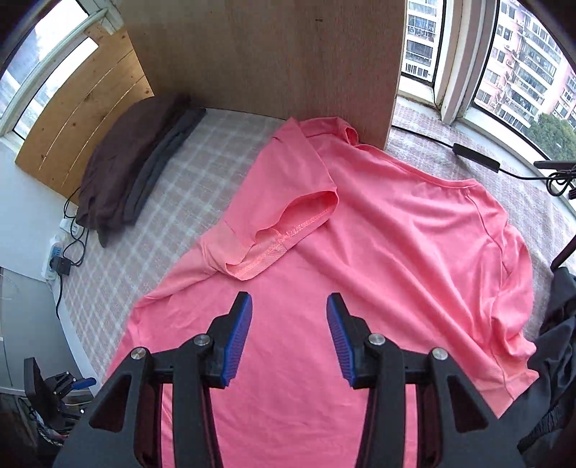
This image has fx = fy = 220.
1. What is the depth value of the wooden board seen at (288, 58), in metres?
The distance between the lens and the wooden board seen at (288, 58) is 0.195 m.
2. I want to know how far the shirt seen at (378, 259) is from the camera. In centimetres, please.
Along the camera's viewing axis, the shirt seen at (378, 259) is 20.9 cm out.
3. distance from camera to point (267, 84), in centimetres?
The camera is separated from point (267, 84) by 24.9 cm.
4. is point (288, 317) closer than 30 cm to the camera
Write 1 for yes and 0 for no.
1
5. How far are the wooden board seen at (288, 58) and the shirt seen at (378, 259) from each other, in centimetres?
The actual distance between the wooden board seen at (288, 58) and the shirt seen at (378, 259) is close to 25.1 cm.
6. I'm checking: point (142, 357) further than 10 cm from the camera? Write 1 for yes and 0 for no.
0
